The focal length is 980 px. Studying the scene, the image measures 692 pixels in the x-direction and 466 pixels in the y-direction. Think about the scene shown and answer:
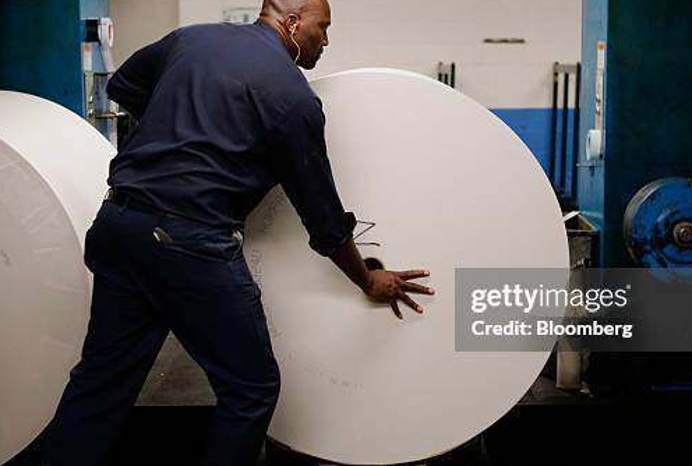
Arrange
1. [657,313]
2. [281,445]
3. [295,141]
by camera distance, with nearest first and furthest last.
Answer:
[295,141] → [281,445] → [657,313]

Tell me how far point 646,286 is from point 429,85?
1436 millimetres

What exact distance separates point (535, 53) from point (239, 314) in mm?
6044

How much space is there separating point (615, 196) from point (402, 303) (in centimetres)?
149

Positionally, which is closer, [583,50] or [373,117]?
[373,117]

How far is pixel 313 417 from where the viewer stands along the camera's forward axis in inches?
86.4

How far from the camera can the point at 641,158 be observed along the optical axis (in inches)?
133

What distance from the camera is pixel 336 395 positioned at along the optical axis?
7.14ft

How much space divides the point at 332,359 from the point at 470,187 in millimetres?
485

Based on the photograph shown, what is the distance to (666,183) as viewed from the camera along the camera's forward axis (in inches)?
118

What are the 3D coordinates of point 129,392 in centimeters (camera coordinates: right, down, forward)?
(-46, 34, 209)

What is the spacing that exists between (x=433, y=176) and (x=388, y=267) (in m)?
0.22

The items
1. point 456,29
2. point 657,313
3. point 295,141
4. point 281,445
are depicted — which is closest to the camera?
point 295,141

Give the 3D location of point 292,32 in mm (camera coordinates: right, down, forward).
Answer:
(-118, -440, 2155)

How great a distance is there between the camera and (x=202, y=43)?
2.07 m

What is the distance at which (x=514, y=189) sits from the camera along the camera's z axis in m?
2.15

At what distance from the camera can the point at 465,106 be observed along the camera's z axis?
7.04 ft

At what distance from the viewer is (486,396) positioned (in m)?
2.18

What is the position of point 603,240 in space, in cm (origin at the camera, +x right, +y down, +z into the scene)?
(89, 3, 337)

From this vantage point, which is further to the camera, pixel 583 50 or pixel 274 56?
pixel 583 50

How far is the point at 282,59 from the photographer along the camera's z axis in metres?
2.02

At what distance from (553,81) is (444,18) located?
98 centimetres

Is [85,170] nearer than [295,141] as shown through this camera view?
No
